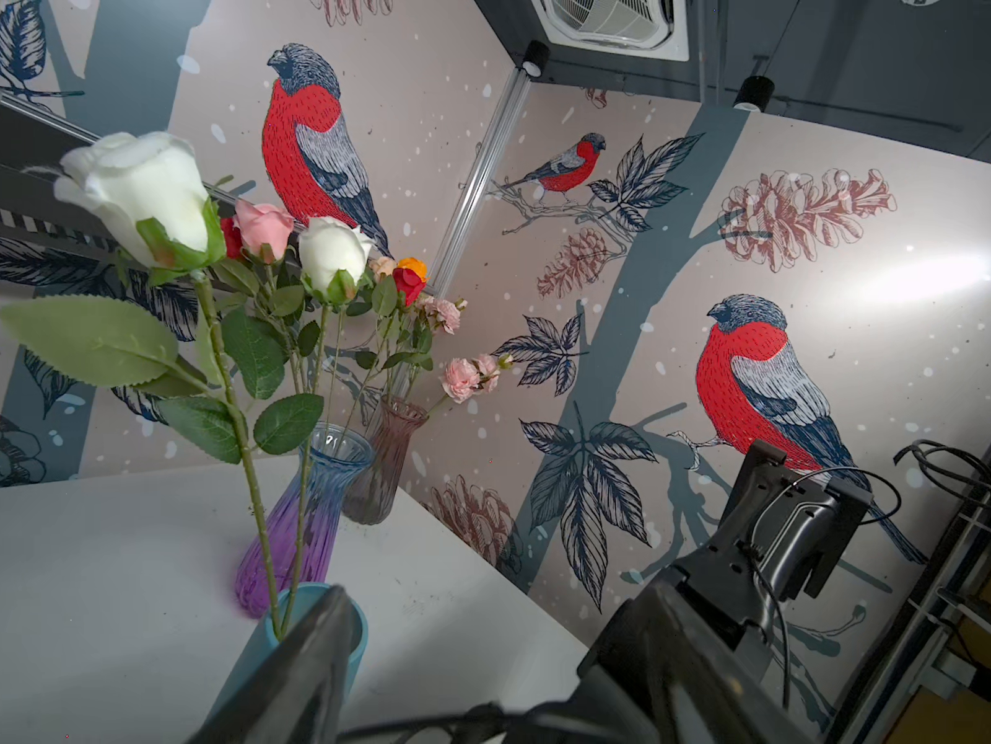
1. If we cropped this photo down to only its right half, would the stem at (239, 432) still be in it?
no
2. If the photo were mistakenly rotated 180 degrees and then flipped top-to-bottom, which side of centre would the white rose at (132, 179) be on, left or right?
right
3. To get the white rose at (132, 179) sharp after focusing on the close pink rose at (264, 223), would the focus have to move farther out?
no
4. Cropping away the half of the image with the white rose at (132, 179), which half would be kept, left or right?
right
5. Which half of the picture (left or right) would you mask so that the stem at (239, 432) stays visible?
right
